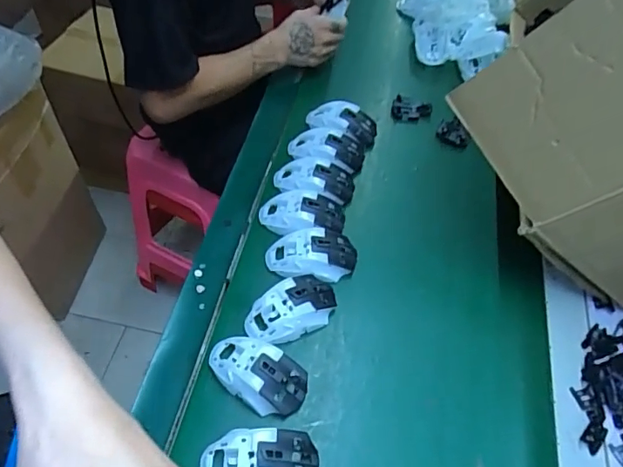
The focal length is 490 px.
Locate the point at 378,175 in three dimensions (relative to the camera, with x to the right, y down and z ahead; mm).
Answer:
(100, -86, 763)

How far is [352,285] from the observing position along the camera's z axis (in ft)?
2.108

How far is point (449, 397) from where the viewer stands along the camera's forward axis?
55.3 centimetres

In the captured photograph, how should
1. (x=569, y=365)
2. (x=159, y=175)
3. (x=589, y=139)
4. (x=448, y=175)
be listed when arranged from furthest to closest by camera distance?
(x=159, y=175) → (x=448, y=175) → (x=569, y=365) → (x=589, y=139)

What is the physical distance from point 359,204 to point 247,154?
8.25 inches

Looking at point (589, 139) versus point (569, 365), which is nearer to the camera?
point (589, 139)

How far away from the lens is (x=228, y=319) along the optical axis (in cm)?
59.6

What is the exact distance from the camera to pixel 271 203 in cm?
69.8

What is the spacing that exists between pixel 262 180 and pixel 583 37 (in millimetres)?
433

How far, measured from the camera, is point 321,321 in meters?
0.595

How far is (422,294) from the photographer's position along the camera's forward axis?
62.2cm

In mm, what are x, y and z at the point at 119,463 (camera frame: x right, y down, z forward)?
(-76, 91, 186)

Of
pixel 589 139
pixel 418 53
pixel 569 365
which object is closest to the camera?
pixel 589 139

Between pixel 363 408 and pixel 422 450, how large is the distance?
0.074 meters

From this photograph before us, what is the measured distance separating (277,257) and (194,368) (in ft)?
0.577

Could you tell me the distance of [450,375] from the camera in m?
0.567

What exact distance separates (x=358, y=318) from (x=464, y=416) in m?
0.163

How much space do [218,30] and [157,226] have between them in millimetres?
821

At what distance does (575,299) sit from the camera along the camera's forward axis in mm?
633

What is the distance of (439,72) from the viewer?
902 mm

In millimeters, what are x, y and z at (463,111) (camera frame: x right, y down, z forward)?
(161, -129, 543)

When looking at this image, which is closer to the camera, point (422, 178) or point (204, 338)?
point (204, 338)
